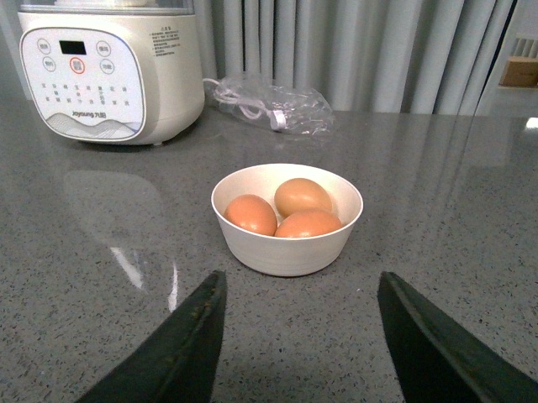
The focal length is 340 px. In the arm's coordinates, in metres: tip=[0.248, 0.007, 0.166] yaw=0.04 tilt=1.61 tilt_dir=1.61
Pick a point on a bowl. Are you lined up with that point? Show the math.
Bowl: pixel (270, 255)
Going straight down, the gripper lands: below the image
Gap right in the image ≈ -0.009 m
Gap up in the image ≈ 0.110 m
Image right, in the arm's axes = (cos(yaw), sin(yaw)) = (cos(0.04), sin(0.04)) = (0.999, 0.040)
Image up, in the arm's axes = (-sin(yaw), cos(yaw)) = (-0.040, 0.999)
Move = gap right * image right + gap up * image up = -0.009 * (0.999, 0.040) + 0.110 * (-0.040, 0.999) = (-0.013, 0.110) m
New position = tip + move = (0.248, 0.007) + (-0.013, 0.110) = (0.235, 0.117) m
Distance to move = sqrt((-0.013)^2 + 0.110^2) = 0.111 m
Lined up (within 0.02 m)? 0.111 >= 0.02, so no
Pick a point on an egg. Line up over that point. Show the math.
Egg: pixel (249, 211)
Going straight down, the gripper lands: below the image
Gap right in the image ≈ -0.024 m
Gap up in the image ≈ 0.146 m
Image right, in the arm's axes = (cos(yaw), sin(yaw)) = (cos(0.04), sin(0.04)) = (0.999, 0.040)
Image up, in the arm's axes = (-sin(yaw), cos(yaw)) = (-0.040, 0.999)
Move = gap right * image right + gap up * image up = -0.024 * (0.999, 0.040) + 0.146 * (-0.040, 0.999) = (-0.030, 0.145) m
New position = tip + move = (0.248, 0.007) + (-0.030, 0.145) = (0.218, 0.152) m
Distance to move = sqrt((-0.030)^2 + 0.145^2) = 0.148 m
Already lined up (within 0.02 m)? 0.148 >= 0.02, so no
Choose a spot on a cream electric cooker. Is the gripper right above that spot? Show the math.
Cream electric cooker: pixel (113, 69)
Going straight down, the gripper lands: below the image
Gap right in the image ≈ -0.191 m
Gap up in the image ≈ 0.338 m
Image right, in the arm's axes = (cos(yaw), sin(yaw)) = (cos(0.04), sin(0.04)) = (0.999, 0.040)
Image up, in the arm's axes = (-sin(yaw), cos(yaw)) = (-0.040, 0.999)
Move = gap right * image right + gap up * image up = -0.191 * (0.999, 0.040) + 0.338 * (-0.040, 0.999) = (-0.204, 0.330) m
New position = tip + move = (0.248, 0.007) + (-0.204, 0.330) = (0.044, 0.337) m
Distance to move = sqrt((-0.204)^2 + 0.330^2) = 0.388 m
Lined up (within 0.02 m)? 0.388 >= 0.02, so no
